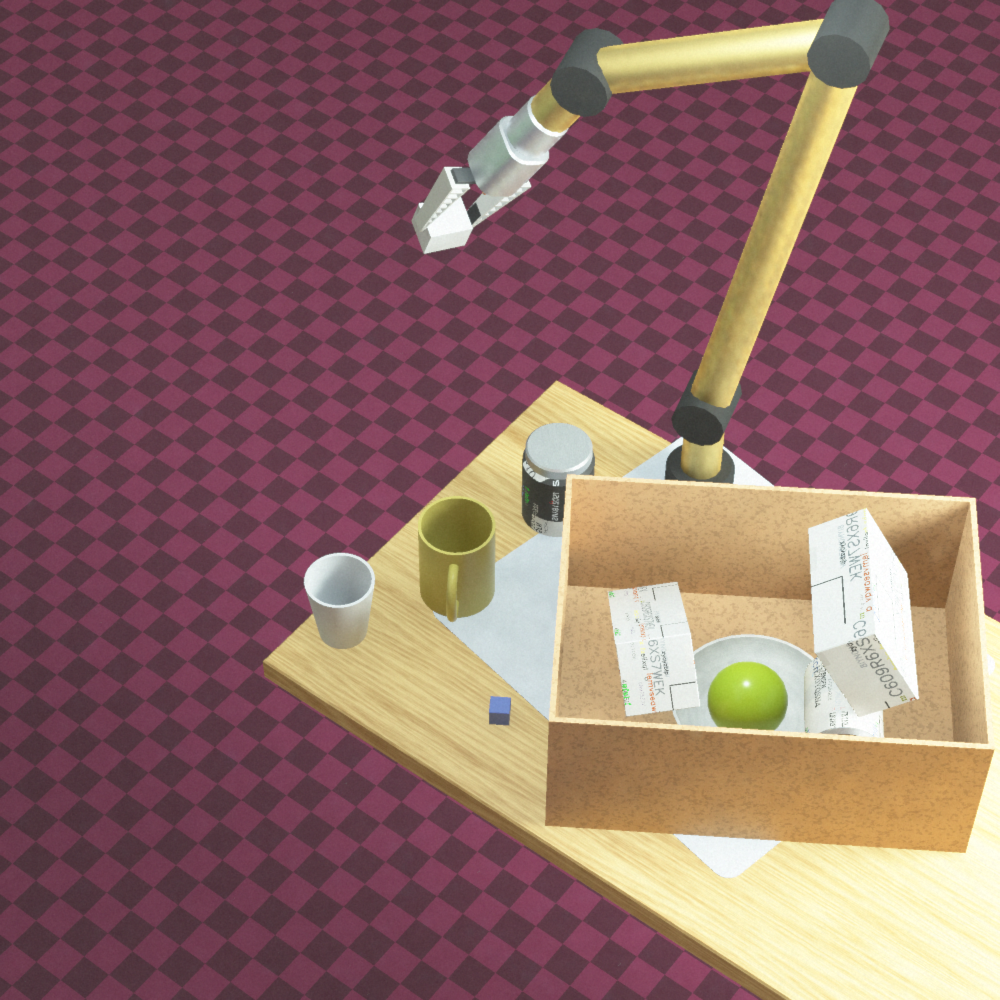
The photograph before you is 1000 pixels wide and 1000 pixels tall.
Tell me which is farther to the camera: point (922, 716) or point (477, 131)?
point (477, 131)

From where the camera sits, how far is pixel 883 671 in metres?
2.154

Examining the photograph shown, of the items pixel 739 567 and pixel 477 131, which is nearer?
pixel 739 567

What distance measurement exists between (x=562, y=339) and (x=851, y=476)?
0.521 metres

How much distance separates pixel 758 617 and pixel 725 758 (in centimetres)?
29.9

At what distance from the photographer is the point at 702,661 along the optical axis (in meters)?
2.358

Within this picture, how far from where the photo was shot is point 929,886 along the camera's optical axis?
222.1cm

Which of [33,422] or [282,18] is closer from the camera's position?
[33,422]

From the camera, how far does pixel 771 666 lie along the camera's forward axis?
7.766ft

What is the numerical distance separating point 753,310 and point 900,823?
51.2 cm

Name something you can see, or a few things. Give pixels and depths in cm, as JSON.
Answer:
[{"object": "box", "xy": [862, 614], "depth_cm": 214.6}, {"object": "block", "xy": [445, 229], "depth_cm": 238.9}]

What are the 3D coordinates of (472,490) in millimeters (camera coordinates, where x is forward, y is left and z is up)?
(2545, 30, 10)

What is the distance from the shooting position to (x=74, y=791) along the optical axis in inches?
125.82

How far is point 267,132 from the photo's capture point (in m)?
4.098

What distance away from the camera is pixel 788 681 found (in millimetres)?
2359

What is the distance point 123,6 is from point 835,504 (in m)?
2.423

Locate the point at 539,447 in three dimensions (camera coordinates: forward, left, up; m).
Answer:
(2.440, -0.041, 0.054)

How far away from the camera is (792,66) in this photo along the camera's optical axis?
6.810ft
